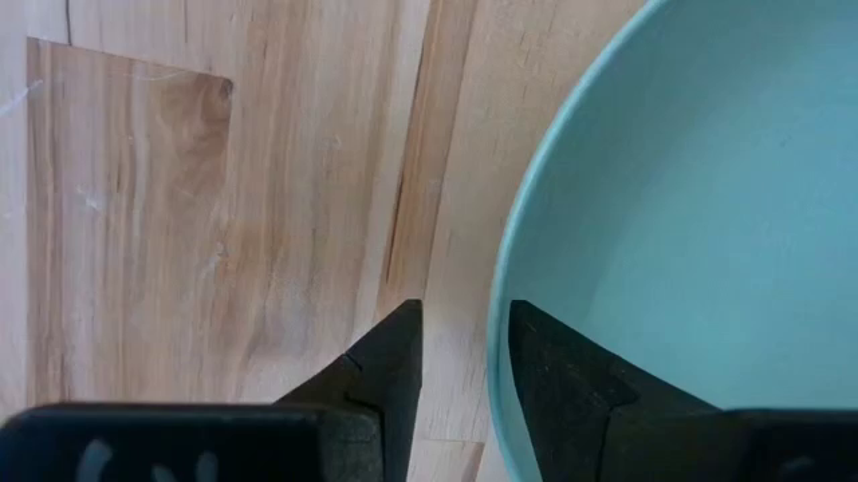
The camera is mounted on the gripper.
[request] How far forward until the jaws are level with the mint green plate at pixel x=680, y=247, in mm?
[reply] 27 mm
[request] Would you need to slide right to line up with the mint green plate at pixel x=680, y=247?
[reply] Yes
